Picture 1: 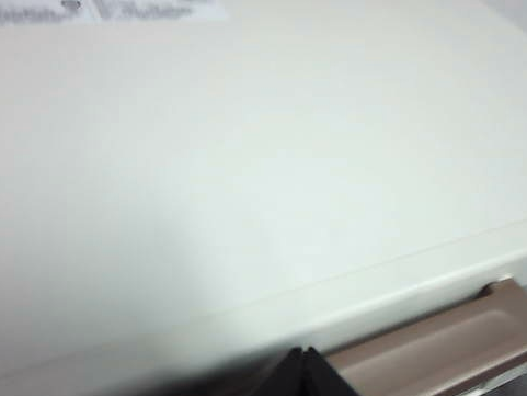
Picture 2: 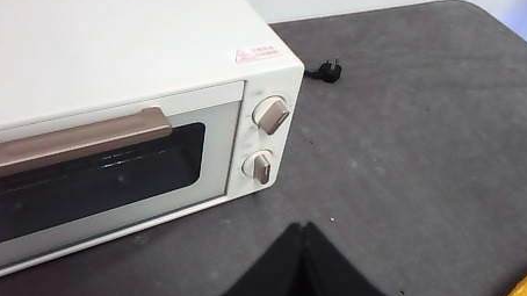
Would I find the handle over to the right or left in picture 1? right
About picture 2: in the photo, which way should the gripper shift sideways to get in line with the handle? left
